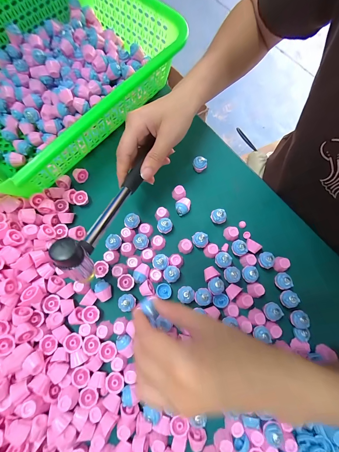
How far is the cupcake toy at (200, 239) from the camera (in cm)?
28.1
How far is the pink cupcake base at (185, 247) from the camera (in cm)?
28.3
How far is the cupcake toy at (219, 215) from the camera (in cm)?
29.2
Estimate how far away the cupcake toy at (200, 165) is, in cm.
30.8
